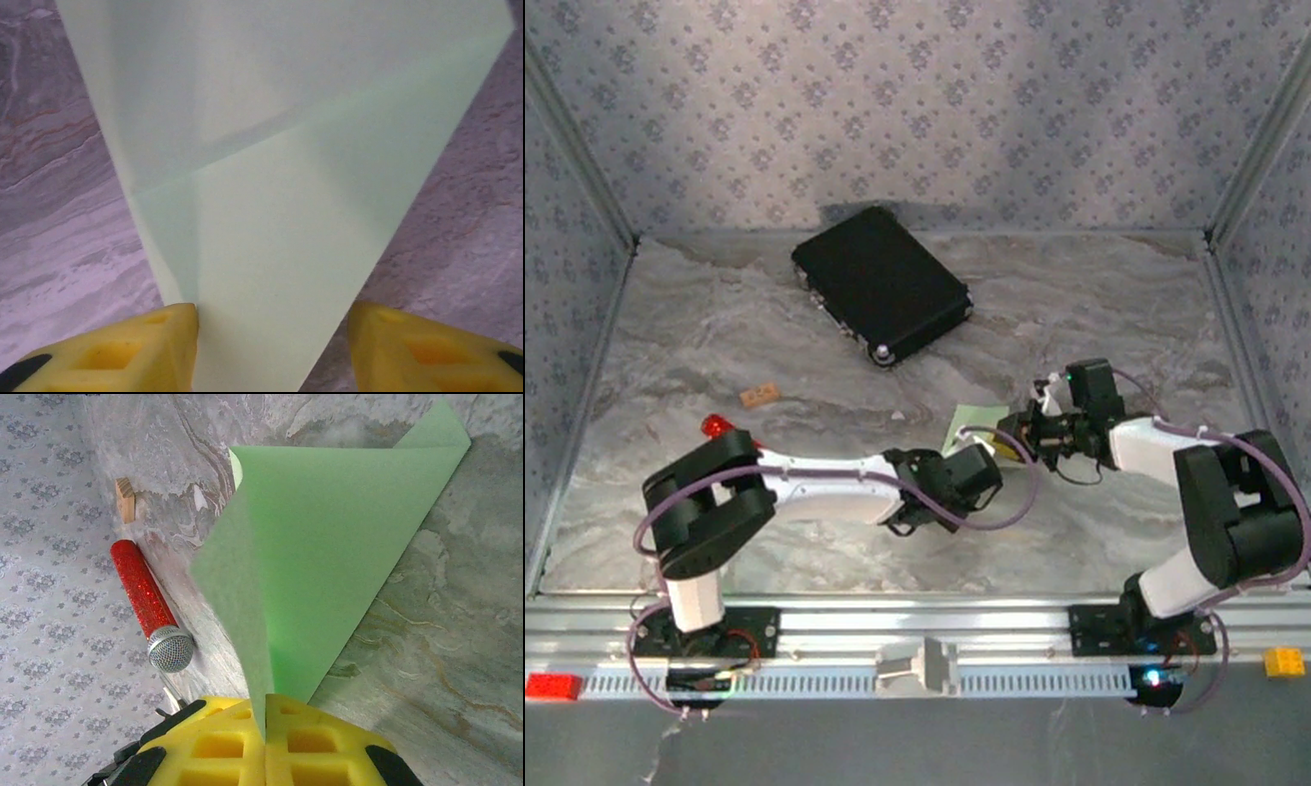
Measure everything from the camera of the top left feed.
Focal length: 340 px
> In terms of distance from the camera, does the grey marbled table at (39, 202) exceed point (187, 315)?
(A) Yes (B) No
A
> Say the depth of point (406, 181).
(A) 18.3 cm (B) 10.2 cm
B
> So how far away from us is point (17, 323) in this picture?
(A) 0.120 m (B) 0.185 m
A
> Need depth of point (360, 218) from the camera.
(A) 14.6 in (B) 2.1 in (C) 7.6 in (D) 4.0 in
D
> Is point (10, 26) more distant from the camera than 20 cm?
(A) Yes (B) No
B
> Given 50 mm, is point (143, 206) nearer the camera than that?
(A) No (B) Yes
A
